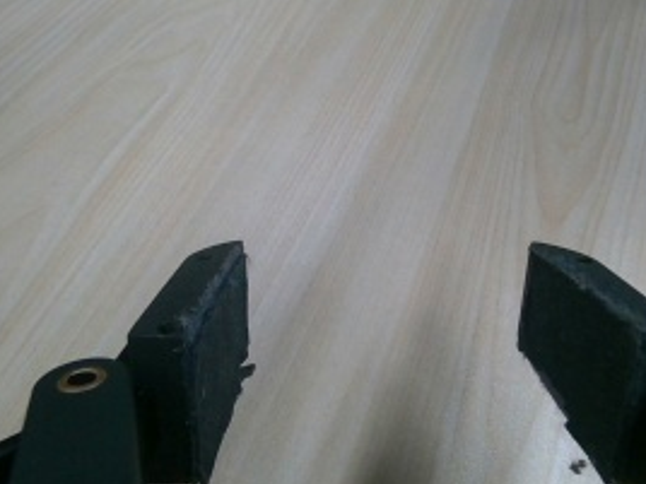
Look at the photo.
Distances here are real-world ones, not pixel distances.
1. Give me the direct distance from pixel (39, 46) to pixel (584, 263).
249 millimeters
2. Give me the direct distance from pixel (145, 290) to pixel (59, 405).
107 millimeters
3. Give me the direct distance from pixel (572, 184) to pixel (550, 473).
101 millimeters
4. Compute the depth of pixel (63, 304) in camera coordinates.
165 millimeters
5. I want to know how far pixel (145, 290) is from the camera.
167 millimeters
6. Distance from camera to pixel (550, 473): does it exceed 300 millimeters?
no
